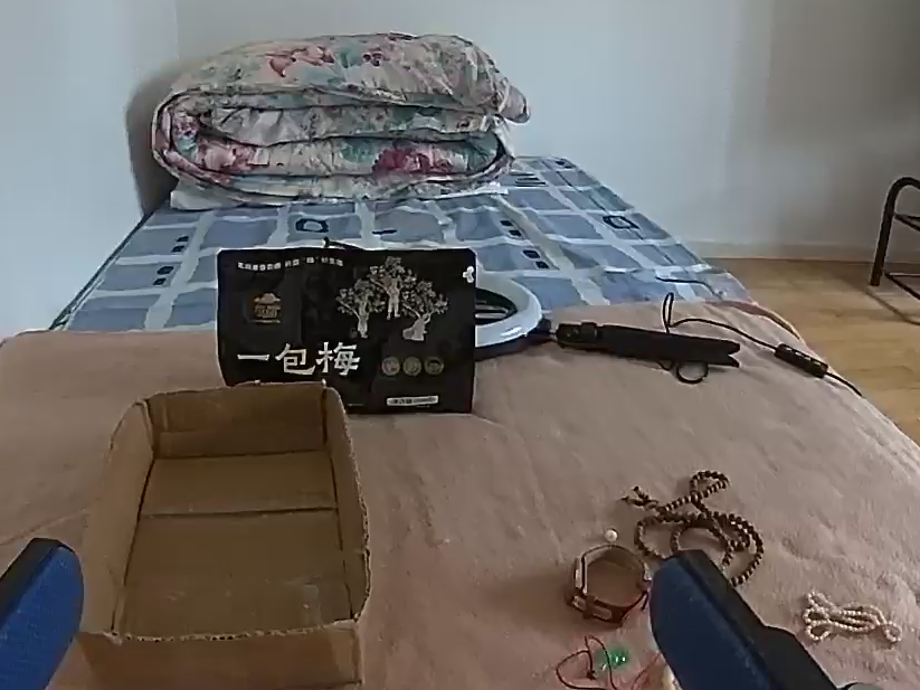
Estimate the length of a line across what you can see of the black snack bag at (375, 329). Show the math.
Physical size ≈ 23.7 cm
Endpoints: (215, 325), (475, 333)
Size in pixels = sqrt((475 - 215)^2 + (333 - 325)^2) = 260 px
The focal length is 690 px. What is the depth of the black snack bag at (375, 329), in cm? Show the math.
Depth = focal length * physical size / size in pixels = 690 * 23.7 / 260 = 62.9 cm
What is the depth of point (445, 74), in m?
1.240
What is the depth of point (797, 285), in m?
1.773
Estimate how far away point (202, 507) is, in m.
0.514
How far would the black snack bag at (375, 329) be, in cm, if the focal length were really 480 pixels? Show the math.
Depth = focal length * physical size / size in pixels = 480 * 23.7 / 260 = 43.8 cm
